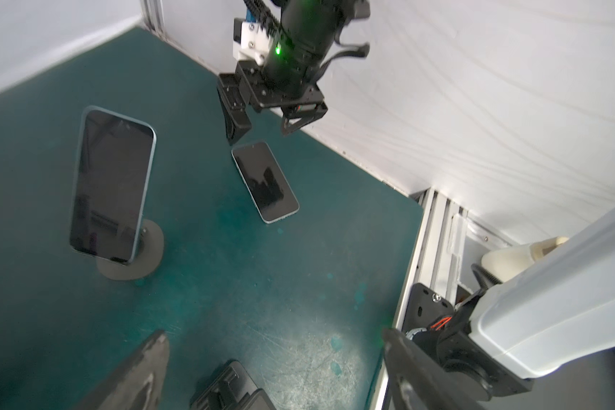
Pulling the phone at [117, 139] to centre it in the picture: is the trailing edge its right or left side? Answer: left
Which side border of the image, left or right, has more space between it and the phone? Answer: right
